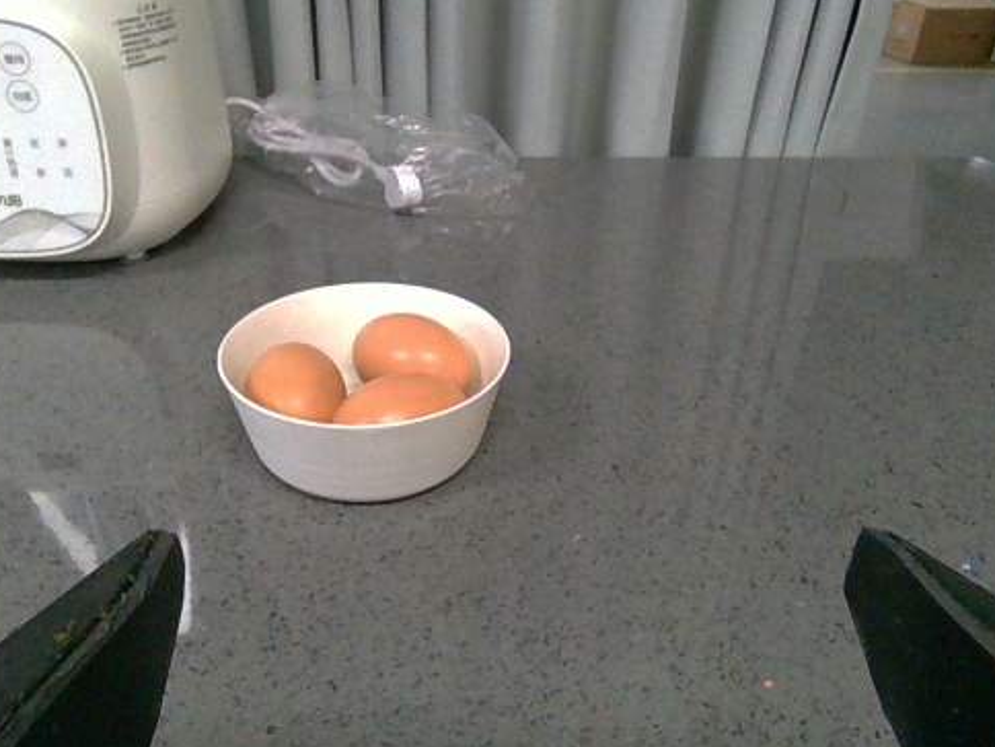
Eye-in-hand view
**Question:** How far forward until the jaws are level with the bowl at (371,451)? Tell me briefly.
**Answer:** Approx. 16.5 cm.

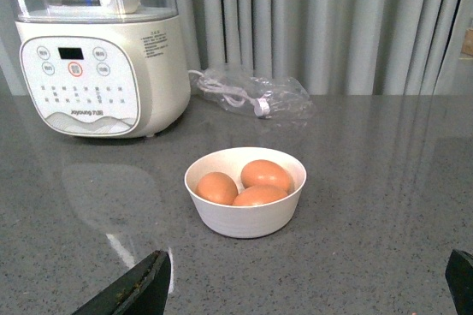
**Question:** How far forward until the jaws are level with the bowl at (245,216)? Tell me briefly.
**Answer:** Approx. 16.4 cm.

